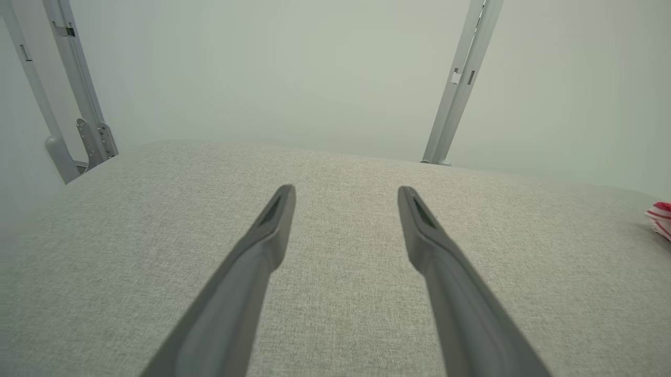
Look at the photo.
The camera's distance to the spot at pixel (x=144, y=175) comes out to 0.334 metres.
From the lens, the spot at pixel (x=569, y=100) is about 0.659 metres away.
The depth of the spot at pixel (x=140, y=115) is 0.729 metres.
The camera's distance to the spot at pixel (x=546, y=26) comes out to 0.578 metres.
